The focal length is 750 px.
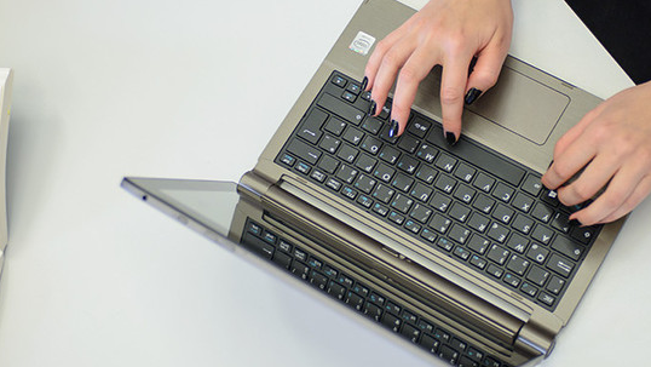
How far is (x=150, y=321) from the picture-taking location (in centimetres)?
72

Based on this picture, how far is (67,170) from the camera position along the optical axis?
0.78 m

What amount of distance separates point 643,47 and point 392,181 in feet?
1.64

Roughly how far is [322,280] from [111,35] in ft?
1.24

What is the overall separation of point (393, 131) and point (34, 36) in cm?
44

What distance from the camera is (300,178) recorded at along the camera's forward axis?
2.24ft

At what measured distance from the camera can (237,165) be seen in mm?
758

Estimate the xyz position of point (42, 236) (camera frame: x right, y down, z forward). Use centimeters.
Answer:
(-28, 5, 76)

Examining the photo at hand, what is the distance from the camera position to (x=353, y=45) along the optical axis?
743 millimetres

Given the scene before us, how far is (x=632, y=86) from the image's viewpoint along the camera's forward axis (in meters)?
0.72

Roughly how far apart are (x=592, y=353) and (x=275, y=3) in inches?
19.0

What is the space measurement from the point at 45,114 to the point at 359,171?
36 cm

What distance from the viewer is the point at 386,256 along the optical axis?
0.64 metres

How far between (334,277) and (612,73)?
0.34m

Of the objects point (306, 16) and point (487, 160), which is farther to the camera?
point (306, 16)

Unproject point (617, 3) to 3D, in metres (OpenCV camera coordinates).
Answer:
(0.39, -0.24, 0.99)

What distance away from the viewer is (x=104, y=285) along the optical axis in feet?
2.40

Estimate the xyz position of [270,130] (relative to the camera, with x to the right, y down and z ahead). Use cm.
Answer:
(-6, -5, 77)

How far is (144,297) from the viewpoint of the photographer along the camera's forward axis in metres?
0.72

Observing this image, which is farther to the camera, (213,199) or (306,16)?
(306,16)

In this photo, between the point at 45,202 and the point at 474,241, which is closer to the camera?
the point at 474,241
